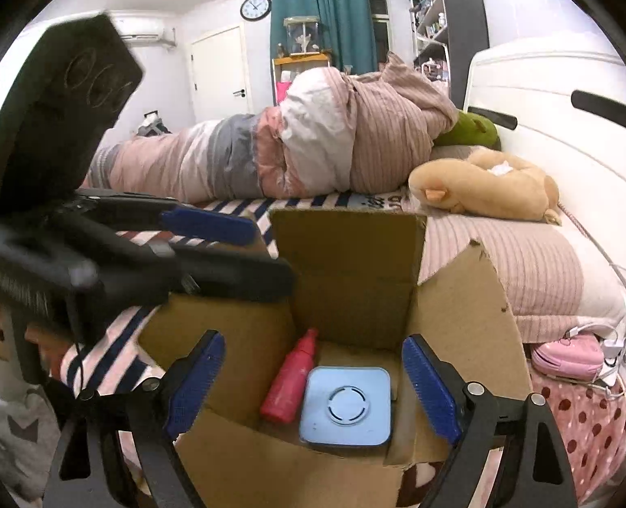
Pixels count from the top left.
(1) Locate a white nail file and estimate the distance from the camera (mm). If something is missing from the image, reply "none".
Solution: none
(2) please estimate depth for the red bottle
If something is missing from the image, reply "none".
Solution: 219 mm
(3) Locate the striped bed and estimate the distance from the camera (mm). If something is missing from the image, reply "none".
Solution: column 238, row 206, 669 mm
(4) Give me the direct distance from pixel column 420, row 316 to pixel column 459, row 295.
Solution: 37 mm
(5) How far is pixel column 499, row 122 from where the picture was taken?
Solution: 665 mm
